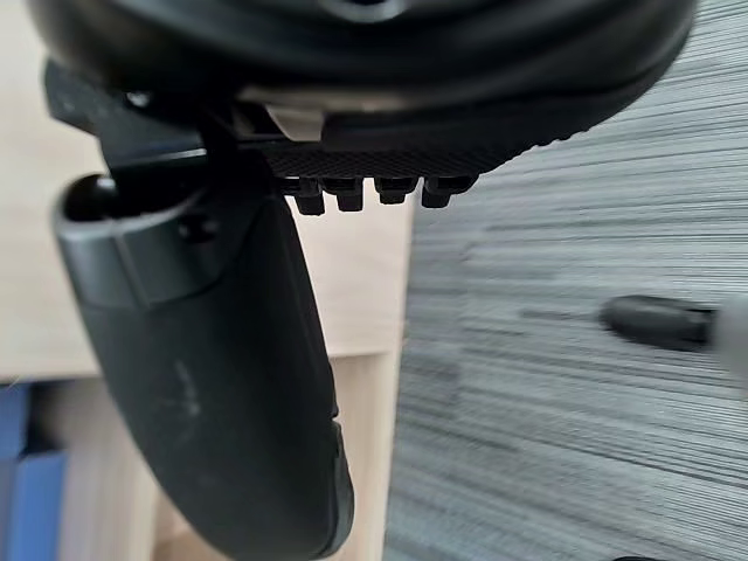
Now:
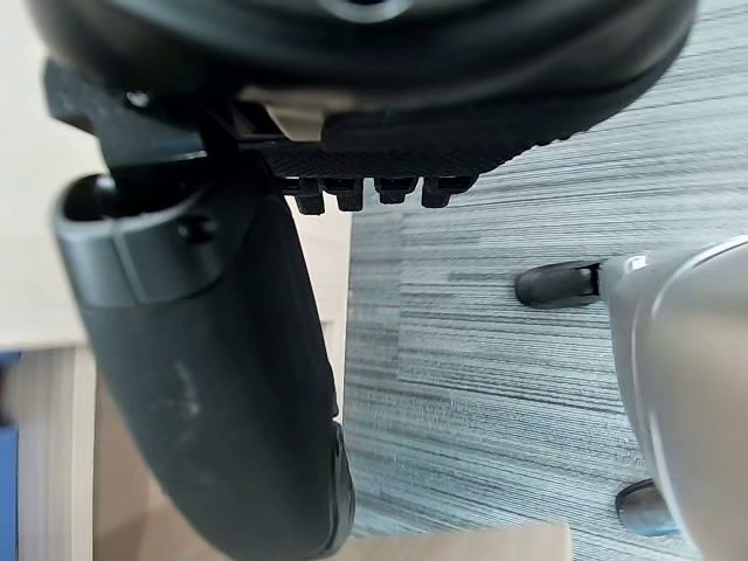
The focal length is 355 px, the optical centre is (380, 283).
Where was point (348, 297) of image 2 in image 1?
[403, 328]
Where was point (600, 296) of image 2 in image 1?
[706, 344]
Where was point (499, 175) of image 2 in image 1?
[577, 210]
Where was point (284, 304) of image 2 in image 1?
on the gripper
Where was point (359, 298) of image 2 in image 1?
[414, 329]
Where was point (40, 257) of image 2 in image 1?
hidden
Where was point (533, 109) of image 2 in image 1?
on the gripper
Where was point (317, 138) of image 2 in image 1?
on the gripper
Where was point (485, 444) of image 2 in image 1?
[561, 506]
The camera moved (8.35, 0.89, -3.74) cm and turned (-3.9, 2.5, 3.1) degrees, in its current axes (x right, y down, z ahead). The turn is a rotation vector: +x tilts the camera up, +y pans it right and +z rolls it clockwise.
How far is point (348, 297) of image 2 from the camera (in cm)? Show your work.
In image 1: (403, 328)
Lens distortion: small
Corrected for the turn = (403, 328) rotated by (3.9, -2.5, -3.1) degrees = (389, 303)
Parallax in x = 389 - 348 = 41 px
Pixels from centre = 389 - 380 = 9 px
Depth = (focal length * move right - pixels from centre * move ahead) / parallax = (355 * 8.35 - 9 * (-3.74)) / 41 = (2964.25 - (-33.66)) / 41 = 2997.91 / 41 = 73.1 cm
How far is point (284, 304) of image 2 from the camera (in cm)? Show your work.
In image 1: it moves with the camera, so can't triangulate
Depth by eye: about 6.7 cm
